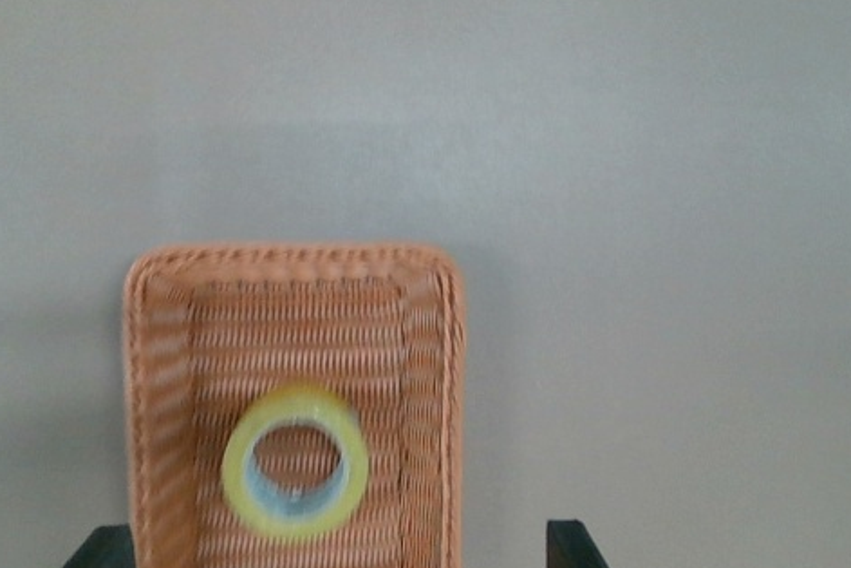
Operator: Taking x to grow rightward, would the offset dx = x_object - x_centre for the tape located at [280, 512] be positive or negative? Return JSON.
Robot: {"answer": "negative"}
Operator: Stitching this image onto the right end of a panorama, would the tape located at [280, 512] sit nearer the stitch line than the far edge? Return JSON.
Robot: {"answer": "yes"}
